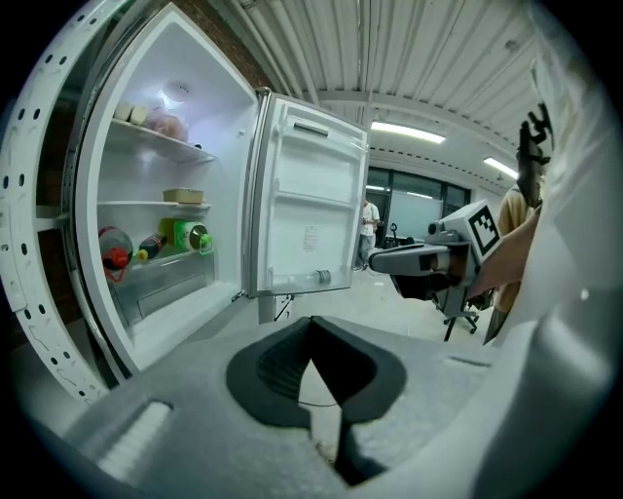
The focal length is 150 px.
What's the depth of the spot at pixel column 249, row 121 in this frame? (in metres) 0.426 meters
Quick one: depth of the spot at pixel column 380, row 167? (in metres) 3.312 meters
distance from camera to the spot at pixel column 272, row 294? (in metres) 0.556 meters
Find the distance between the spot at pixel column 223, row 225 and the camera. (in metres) 0.518 meters
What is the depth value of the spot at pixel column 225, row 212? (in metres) 0.508 meters
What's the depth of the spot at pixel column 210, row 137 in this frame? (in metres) 0.457 meters
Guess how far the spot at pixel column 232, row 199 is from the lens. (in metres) 0.493 meters
